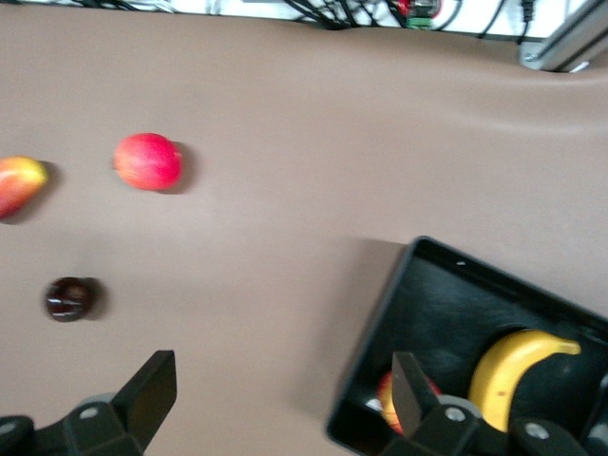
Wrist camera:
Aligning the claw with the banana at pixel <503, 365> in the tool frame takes 24 centimeters right and 12 centimeters down.
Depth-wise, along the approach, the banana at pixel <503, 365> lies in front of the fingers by 26 centimeters.
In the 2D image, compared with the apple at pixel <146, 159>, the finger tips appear lower.
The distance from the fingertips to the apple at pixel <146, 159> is 37 centimeters.
